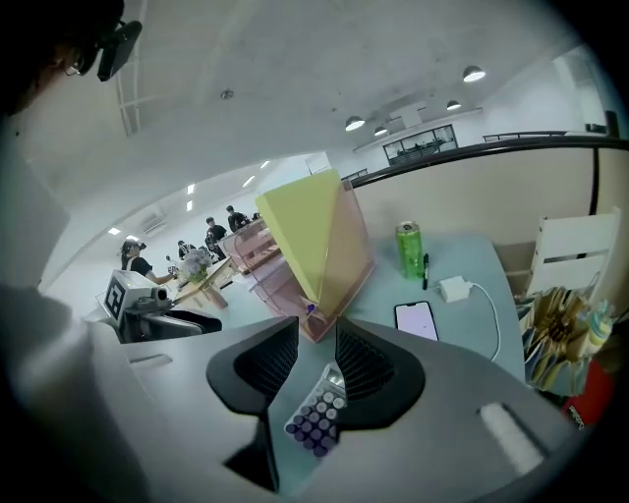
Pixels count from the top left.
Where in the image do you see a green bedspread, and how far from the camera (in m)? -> Not visible.
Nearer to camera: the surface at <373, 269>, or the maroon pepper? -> No maroon pepper in this image.
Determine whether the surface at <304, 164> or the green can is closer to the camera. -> The green can.
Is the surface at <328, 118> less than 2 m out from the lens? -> No.
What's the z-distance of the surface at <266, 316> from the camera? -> Roughly 0.46 m.
